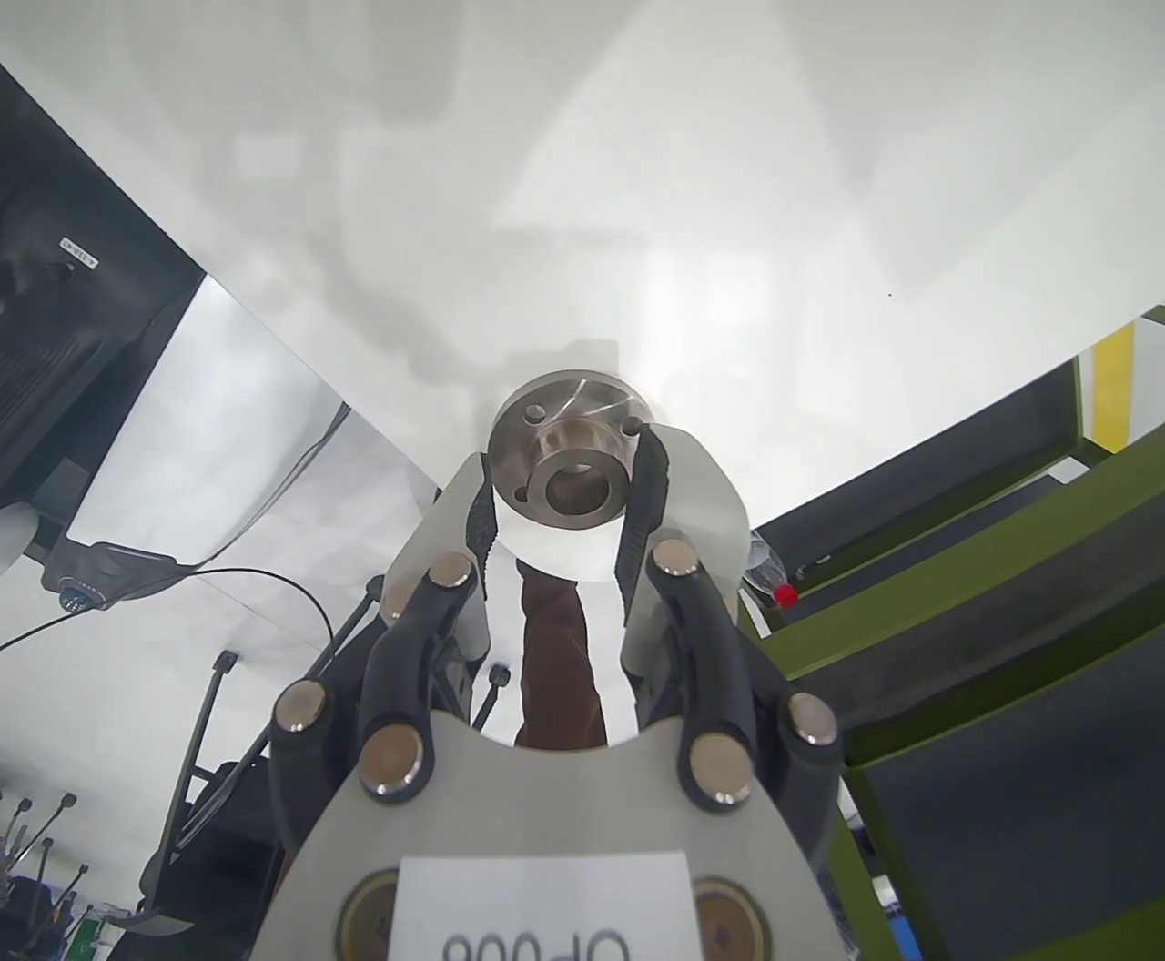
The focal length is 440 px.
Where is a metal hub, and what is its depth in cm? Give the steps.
Location: (565, 410)
Endpoints: (540, 525), (589, 370)
Size in pixels = sqrt((589 - 540)^2 + (525 - 370)^2) = 163 px
True size ≈ 4.7 cm
Depth = focal length * true size / size in pixels = 440 * 4.7 / 163 = 12.7 cm
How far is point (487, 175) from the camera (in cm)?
10.2
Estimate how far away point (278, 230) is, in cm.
10.8
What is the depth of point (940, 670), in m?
0.595
